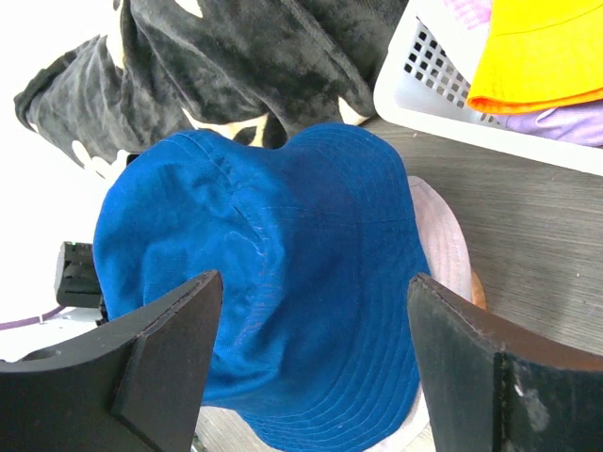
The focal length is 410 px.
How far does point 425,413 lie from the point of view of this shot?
The depth is 0.239m.
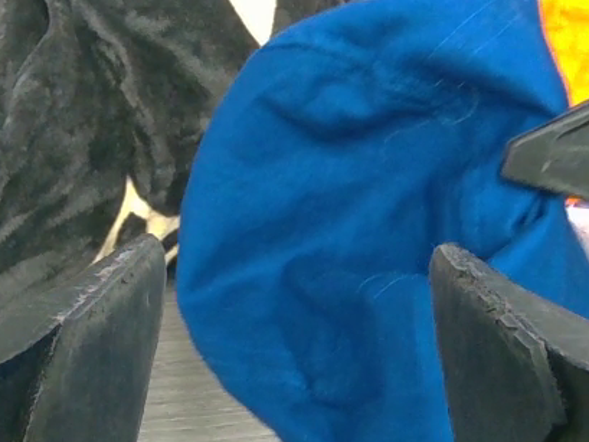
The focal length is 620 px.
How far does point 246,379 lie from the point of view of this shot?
The depth is 0.226m.
